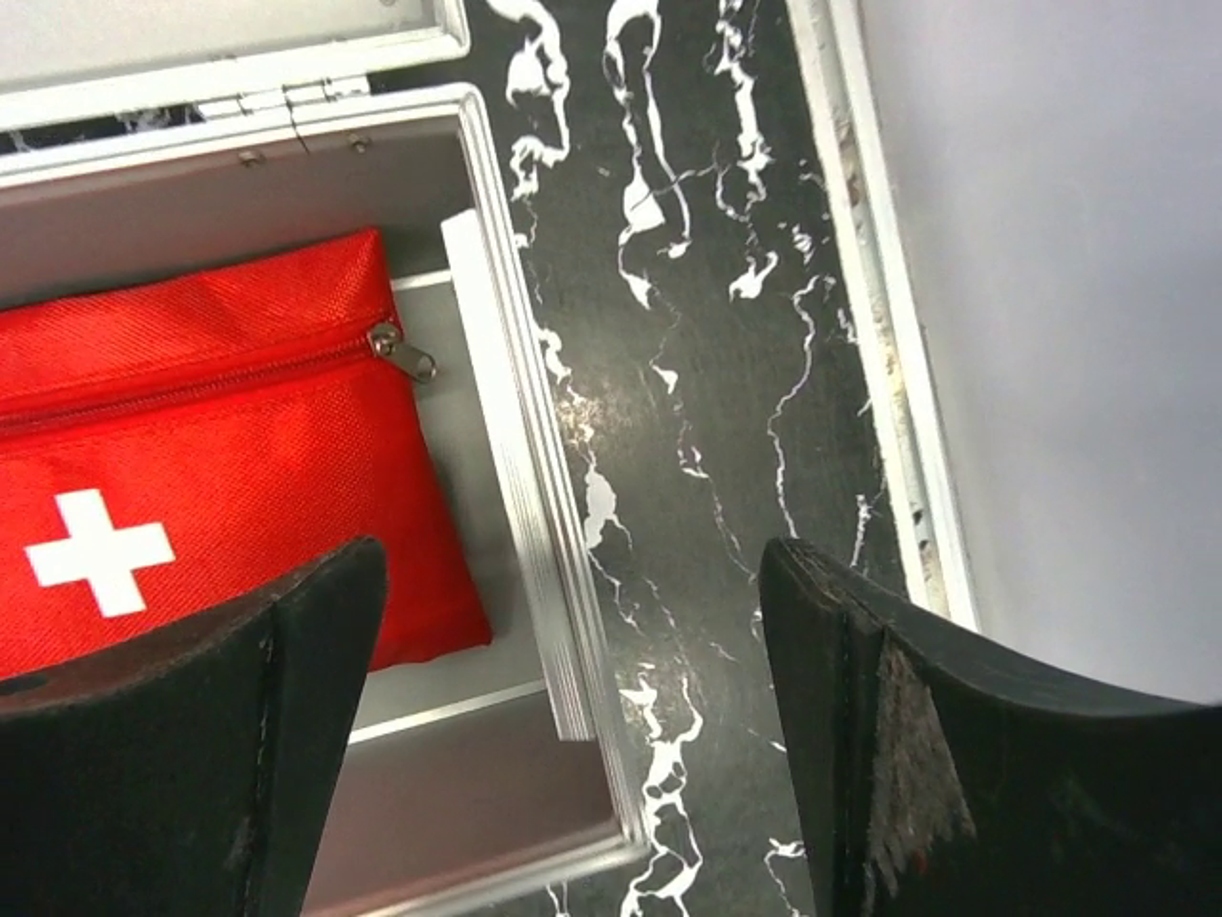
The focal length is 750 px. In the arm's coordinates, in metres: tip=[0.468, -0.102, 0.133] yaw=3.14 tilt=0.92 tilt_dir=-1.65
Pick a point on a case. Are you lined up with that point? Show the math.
Case: at (485, 791)
Spot straight below the gripper: (570, 549)
Offset right in the image ≈ -0.018 m
Offset up in the image ≈ -0.063 m
Image right, in the arm's axes = (cos(yaw), sin(yaw)) = (cos(3.14), sin(3.14)) = (-1.000, 0.002)
Image up, in the arm's axes = (-sin(yaw), cos(yaw)) = (-0.002, -1.000)
Move = offset right × image right + offset up × image up = -0.018 × (-1.000, 0.002) + (-0.063) × (-0.002, -1.000) = (0.018, 0.063) m
Goal = tip + move = (0.468, -0.102) + (0.018, 0.063) = (0.486, -0.039) m
Distance to move = √(0.018² + 0.063²) = 0.066 m
Lined up (within 0.02 m)? 0.066 ≥ 0.02, so no
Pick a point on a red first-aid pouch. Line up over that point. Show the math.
Red first-aid pouch: at (210, 428)
Spot straight below the gripper: (570, 549)
Offset right in the image ≈ -0.092 m
Offset up in the image ≈ 0.029 m
Image right, in the arm's axes = (cos(yaw), sin(yaw)) = (cos(3.14), sin(3.14)) = (-1.000, 0.002)
Image up, in the arm's axes = (-sin(yaw), cos(yaw)) = (-0.002, -1.000)
Move = offset right × image right + offset up × image up = -0.092 × (-1.000, 0.002) + 0.029 × (-0.002, -1.000) = (0.092, -0.029) m
Goal = tip + move = (0.468, -0.102) + (0.092, -0.029) = (0.560, -0.131) m
Distance to move = √(0.092² + (-0.029)²) = 0.096 m
Lined up already (within 0.02 m)? 0.096 ≥ 0.02, so no
